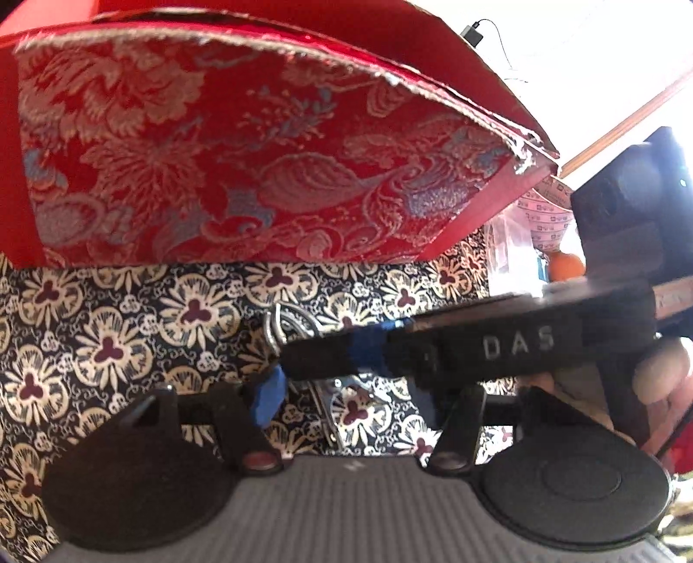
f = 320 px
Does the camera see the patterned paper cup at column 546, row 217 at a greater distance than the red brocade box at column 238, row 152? yes
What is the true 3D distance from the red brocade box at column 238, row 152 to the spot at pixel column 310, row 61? 4.1 centimetres
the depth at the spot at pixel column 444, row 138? 11.3 centimetres
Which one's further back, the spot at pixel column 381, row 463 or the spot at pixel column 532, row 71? the spot at pixel column 532, row 71
